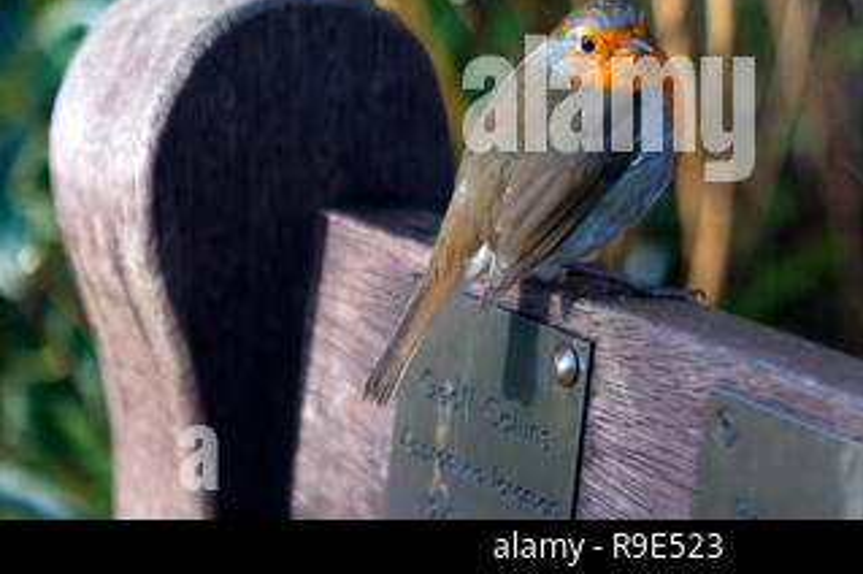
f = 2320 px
**Question:** What's the camera's distance to the robin?
A: 15 centimeters
B: 151 centimeters
C: 69 centimeters
D: 32 centimeters
**Answer:** C

**Question:** Quick one: depth of the brass plaque at pixel 802,469?
A: 57 centimeters
B: 28 centimeters
**Answer:** A

**Question:** The robin at pixel 547,182 to the brass plaque at pixel 802,469, how far?
A: 16 centimeters
B: 34 centimeters
**Answer:** A

